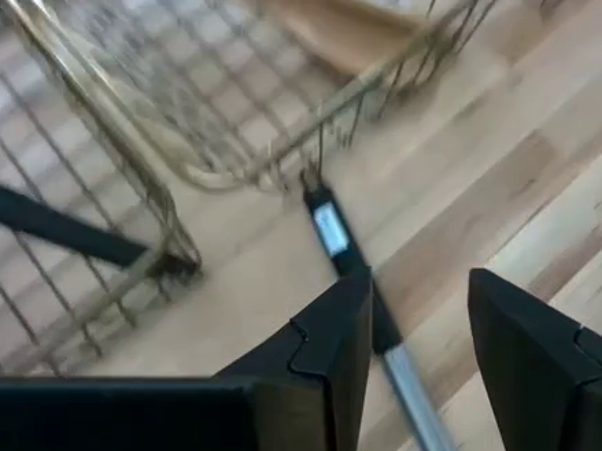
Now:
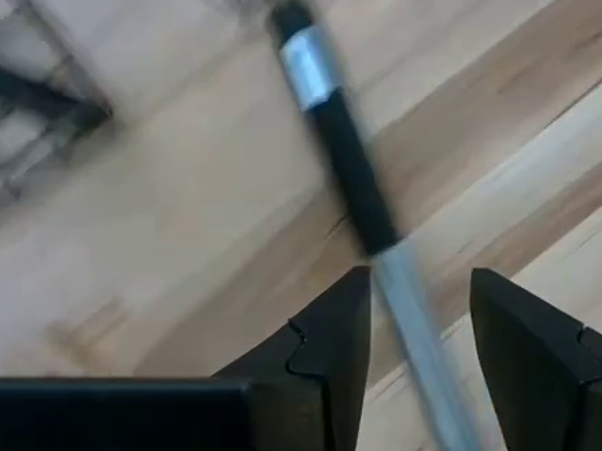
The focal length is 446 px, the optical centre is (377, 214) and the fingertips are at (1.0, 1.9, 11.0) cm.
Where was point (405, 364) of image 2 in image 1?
[414, 436]
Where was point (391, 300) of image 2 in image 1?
[400, 385]
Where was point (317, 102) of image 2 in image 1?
[340, 250]
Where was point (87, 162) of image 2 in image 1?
[181, 301]
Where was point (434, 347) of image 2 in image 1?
[434, 418]
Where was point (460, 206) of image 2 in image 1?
[440, 314]
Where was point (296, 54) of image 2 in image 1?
[324, 218]
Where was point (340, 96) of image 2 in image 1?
[354, 243]
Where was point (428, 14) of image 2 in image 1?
[407, 184]
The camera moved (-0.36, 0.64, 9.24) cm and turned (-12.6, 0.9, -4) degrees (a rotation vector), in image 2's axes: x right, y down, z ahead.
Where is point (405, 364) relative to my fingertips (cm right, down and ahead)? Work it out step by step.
In image 1: (414, 436)
Lens distortion: small
Corrected for the turn = (414, 436) rotated by (12.6, -0.9, 4) degrees = (393, 326)
Shift in y = 326 − 364 = -38 px
Pixels from centre = 326 − 214 = 112 px
Depth = (focal length × move down − pixels from centre × move ahead) / shift = (446 × 0.64 − 112 × 9.24) / (-38) = (285.44 − 1034.88) / (-38) = -749.44 / (-38) = 19.7 cm
Right of the camera = (x − centre x) × depth / focal length = (405 − 377) × 19.7 / 446 = 1.2 cm
Down from the camera = (y − centre y) × depth / focal length = (364 − 214) × 19.7 / 446 = 6.6 cm
Offset = (right, down, depth) − fingertips = (1.2, 6.6, 19.7) − (1.0, 1.9, 11.0) = (0.2, 4.7, 8.7) cm
Would the fingertips close on that exact spot? no
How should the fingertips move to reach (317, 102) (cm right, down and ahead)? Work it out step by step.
In image 1: (340, 250)
Lens distortion: small
Corrected for the turn = (340, 250) rotated by (12.6, -0.9, 4) degrees = (334, 149)
Shift in y = 149 − 102 = 47 px
Pixels from centre = 149 − 214 = -65 px
Depth = (focal length × move down − pixels from centre × move ahead) / shift = (446 × 0.64 − (-65) × 9.24) / 47 = (285.44 − (-600.6)) / 47 = 886.04 / 47 = 18.9 cm
Right of the camera = (x − centre x) × depth / focal length = (317 − 377) × 18.9 / 446 = -2.5 cm
Down from the camera = (y − centre y) × depth / focal length = (102 − 214) × 18.9 / 446 = -4.7 cm
Offset = (right, down, depth) − fingertips = (-2.5, -4.7, 18.9) − (1.0, 1.9, 11.0) = (-3.5, -6.6, 7.9) cm
Would the fingertips close on that exact spot? no
